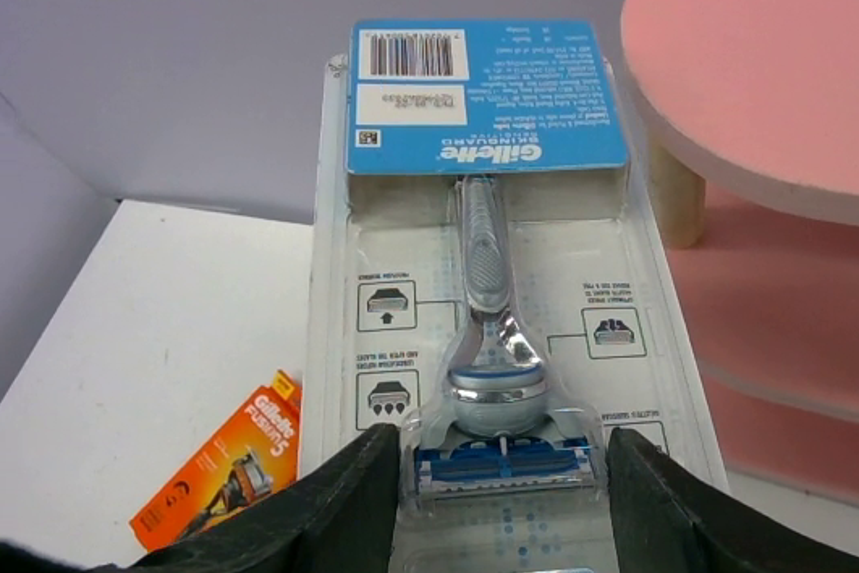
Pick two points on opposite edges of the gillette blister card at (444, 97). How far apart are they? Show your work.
Physical size ≈ 7.8 cm
Edge pixels: (351, 97), (612, 97)
Size in pixels = 612 - 351 = 261 px
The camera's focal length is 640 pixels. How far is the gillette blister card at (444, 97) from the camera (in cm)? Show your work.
Depth = focal length * physical size / size in pixels = 640 * 7.8 / 261 = 19.1 cm
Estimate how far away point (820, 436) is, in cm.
48.0
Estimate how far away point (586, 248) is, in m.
0.185
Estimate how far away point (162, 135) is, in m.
0.661
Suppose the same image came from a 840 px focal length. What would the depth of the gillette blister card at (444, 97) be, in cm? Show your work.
Depth = focal length * physical size / size in pixels = 840 * 7.8 / 261 = 25.1 cm
